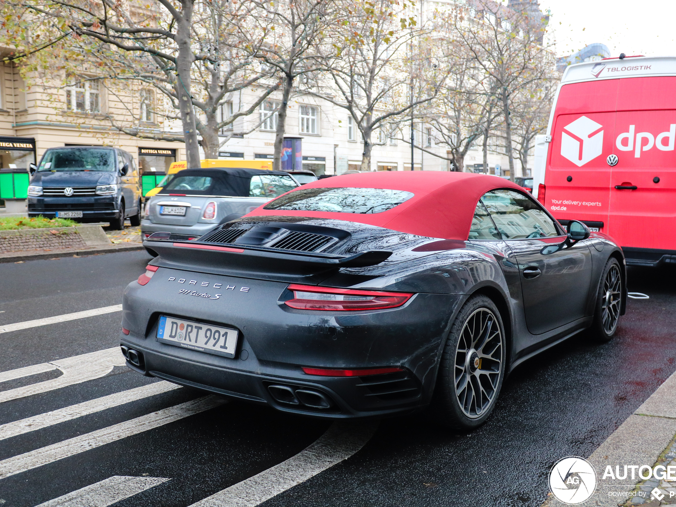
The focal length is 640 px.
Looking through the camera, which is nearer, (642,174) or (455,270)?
(455,270)

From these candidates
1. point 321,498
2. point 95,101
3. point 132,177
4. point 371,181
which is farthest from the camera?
point 95,101

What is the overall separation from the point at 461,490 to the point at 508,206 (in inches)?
86.8

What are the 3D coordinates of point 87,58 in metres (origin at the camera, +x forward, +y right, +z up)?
(24.20, -9.40, 7.30)

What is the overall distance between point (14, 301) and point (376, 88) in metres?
30.0

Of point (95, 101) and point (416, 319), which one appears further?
point (95, 101)

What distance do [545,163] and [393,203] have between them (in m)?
5.43

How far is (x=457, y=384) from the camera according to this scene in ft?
11.3

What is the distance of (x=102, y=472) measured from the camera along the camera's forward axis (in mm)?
3035

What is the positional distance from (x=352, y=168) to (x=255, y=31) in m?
21.2

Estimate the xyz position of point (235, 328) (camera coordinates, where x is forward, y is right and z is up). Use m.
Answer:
(3.11, -0.49, -0.37)

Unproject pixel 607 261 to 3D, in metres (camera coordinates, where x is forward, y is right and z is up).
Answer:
(5.50, 2.33, -0.07)

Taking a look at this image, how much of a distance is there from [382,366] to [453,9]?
3358 cm

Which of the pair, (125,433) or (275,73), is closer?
(125,433)

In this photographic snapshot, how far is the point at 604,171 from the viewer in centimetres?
804

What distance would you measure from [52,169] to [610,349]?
47.1ft

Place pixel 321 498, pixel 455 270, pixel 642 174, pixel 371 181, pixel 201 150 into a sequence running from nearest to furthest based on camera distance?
1. pixel 321 498
2. pixel 455 270
3. pixel 371 181
4. pixel 642 174
5. pixel 201 150

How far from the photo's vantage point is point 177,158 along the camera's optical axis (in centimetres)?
3674

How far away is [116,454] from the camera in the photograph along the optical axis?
3.24 metres

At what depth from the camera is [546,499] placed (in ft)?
9.11

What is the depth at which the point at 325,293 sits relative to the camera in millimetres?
2997

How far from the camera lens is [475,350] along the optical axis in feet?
11.7

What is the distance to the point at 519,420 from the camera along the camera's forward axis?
3.74 meters
